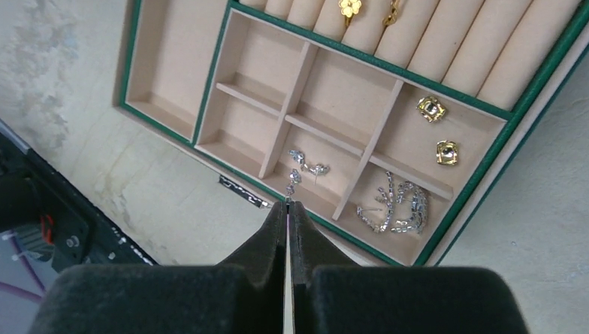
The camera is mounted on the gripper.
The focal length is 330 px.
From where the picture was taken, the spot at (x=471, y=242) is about 8.0 in away.
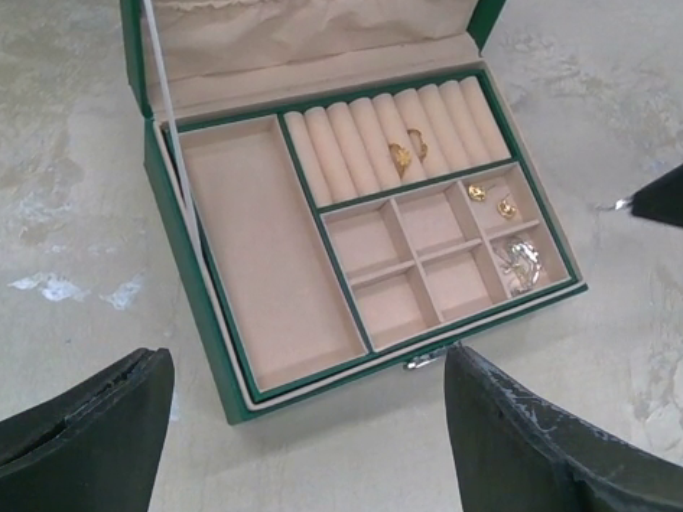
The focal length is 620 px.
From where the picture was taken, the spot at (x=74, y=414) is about 3.8 in away.
